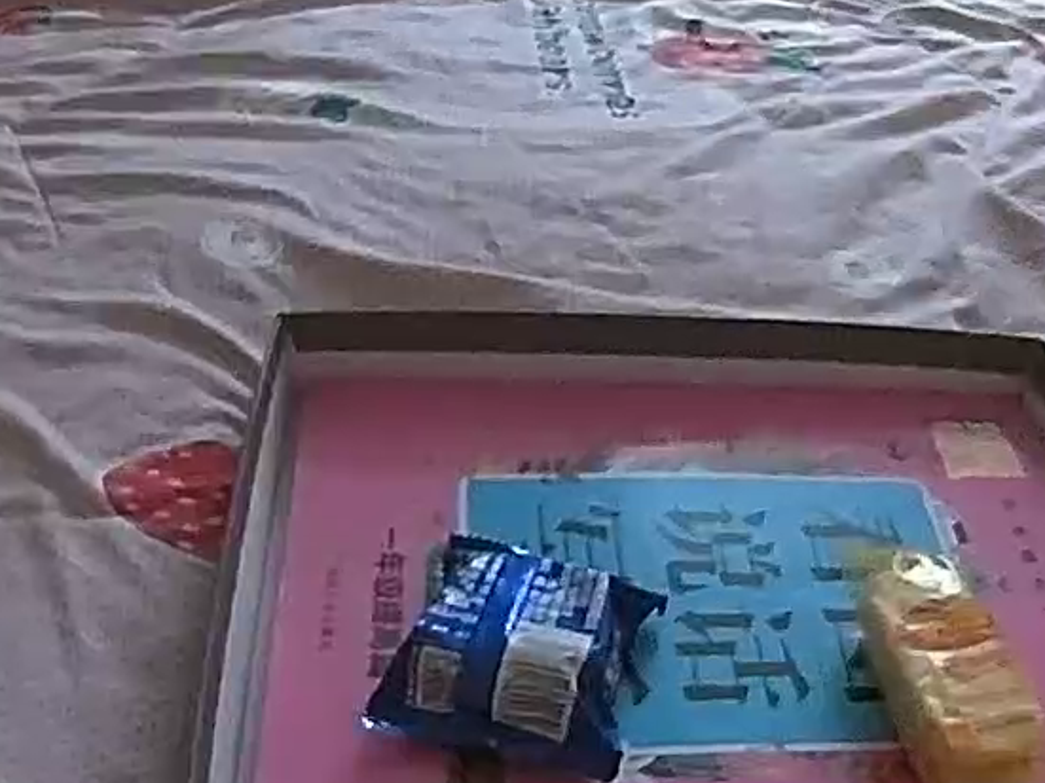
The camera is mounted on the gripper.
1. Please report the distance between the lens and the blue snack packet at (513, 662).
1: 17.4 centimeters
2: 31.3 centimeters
2: 31.3 centimeters
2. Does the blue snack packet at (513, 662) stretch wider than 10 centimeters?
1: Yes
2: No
2: No
